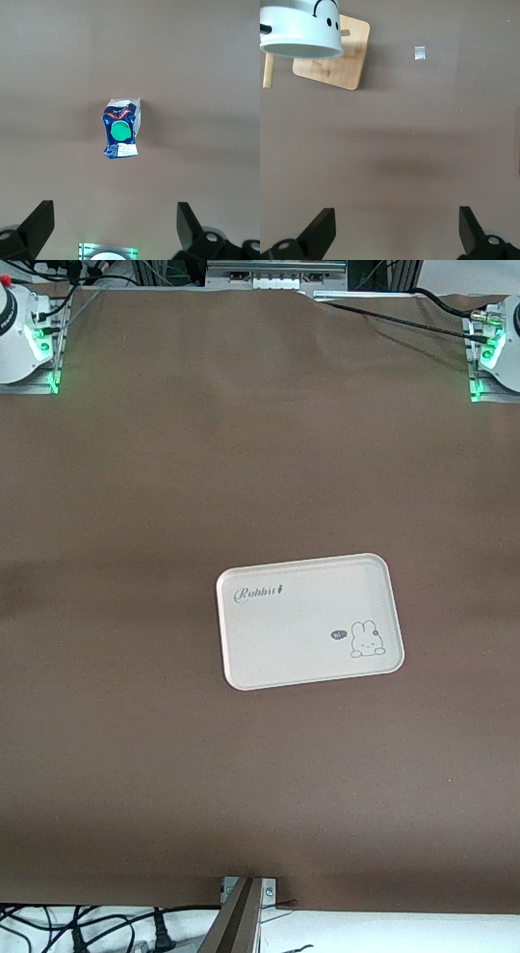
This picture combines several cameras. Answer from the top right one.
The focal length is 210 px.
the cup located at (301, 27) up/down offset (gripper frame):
Up: 17 centimeters.
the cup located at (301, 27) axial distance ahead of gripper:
7 centimeters.
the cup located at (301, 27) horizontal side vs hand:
Left.
